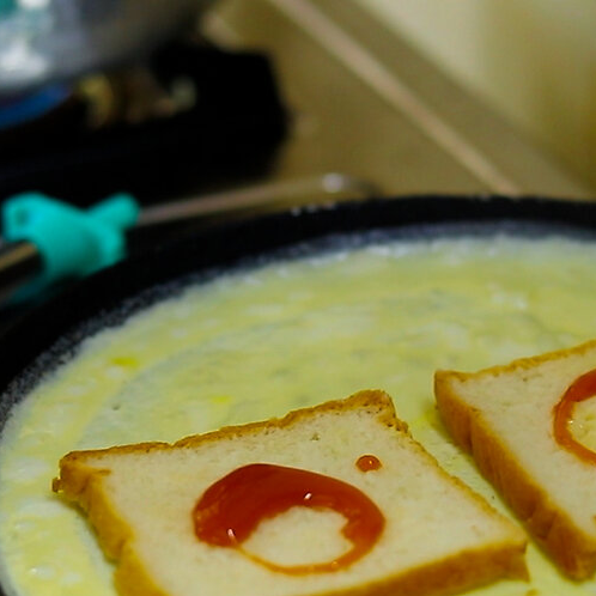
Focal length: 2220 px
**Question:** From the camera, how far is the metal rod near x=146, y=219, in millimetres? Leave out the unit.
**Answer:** 768

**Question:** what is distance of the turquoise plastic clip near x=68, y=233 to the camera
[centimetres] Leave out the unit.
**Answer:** 70.1

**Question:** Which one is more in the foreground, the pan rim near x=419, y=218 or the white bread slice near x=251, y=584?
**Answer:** white bread slice

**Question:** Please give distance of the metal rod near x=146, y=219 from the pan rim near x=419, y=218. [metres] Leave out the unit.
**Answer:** 0.143

